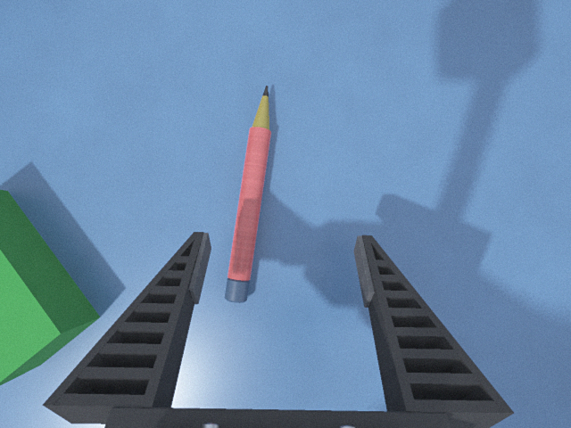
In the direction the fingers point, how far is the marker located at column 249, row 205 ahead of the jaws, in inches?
Around 1.3 in.
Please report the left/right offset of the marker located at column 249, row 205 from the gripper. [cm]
Left 1.8 cm.
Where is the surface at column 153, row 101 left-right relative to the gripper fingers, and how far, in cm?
Left 7.7 cm.
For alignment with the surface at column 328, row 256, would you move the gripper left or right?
Right.
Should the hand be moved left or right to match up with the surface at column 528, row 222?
Right.
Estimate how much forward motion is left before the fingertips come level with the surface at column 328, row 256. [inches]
Around 0.8 in.
